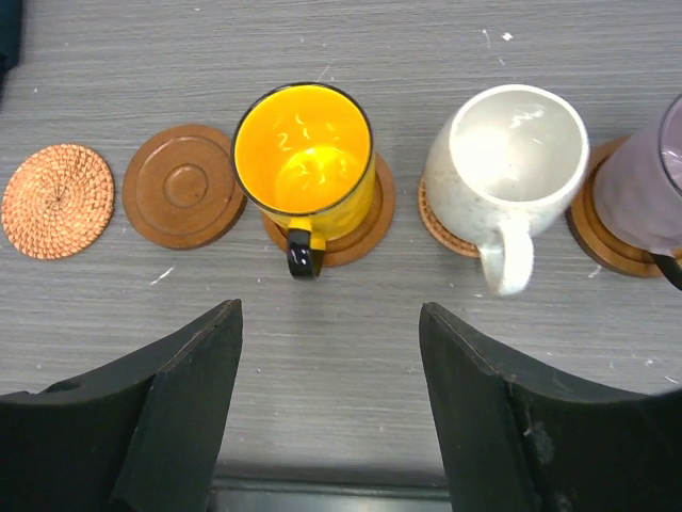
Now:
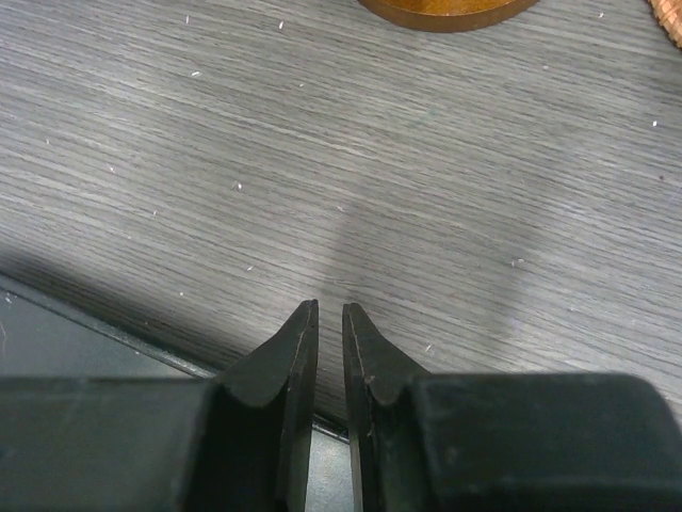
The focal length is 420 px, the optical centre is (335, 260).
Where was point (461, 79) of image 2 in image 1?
[356, 286]
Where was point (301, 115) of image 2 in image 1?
[281, 324]
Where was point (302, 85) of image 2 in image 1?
[278, 309]
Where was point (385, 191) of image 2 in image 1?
[335, 352]
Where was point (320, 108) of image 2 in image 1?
[290, 318]
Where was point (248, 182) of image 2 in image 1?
[263, 367]
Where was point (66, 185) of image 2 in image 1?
hidden
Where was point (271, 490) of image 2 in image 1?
on the gripper
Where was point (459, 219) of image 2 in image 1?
[376, 356]
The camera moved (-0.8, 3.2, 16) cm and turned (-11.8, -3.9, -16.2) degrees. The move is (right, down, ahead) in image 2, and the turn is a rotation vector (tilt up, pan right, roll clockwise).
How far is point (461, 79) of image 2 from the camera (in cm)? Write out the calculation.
In image 1: (356, 286)
Lens distortion: small
Without the rotation = (356, 286) rotated by (11.8, 3.9, 16.2) degrees = (389, 209)
Disparity in y = 209 − 79 = 130 px
Pixels from centre = 209 − 260 = -51 px
Depth = (focal length × move down − pixels from centre × move ahead) / disparity = (420 × 3.2 − (-51) × 16) / 130 = (1344 − (-816)) / 130 = 2160 / 130 = 16.6 cm
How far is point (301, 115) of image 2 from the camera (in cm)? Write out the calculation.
In image 1: (281, 324)
Lens distortion: small
Without the rotation = (281, 324) rotated by (11.8, 3.9, 16.2) degrees = (306, 225)
Disparity in y = 225 − 115 = 110 px
Pixels from centre = 225 − 260 = -35 px
Depth = (focal length × move down − pixels from centre × move ahead) / disparity = (420 × 3.2 − (-35) × 16) / 110 = (1344 − (-560)) / 110 = 1904 / 110 = 17.3 cm
